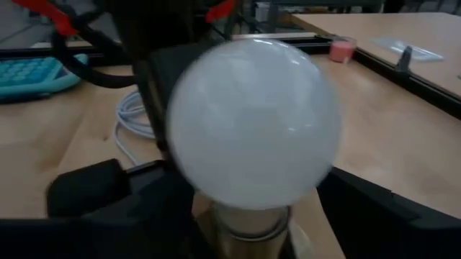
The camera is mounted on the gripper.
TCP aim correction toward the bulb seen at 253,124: 0.00 m to the left, 0.03 m up
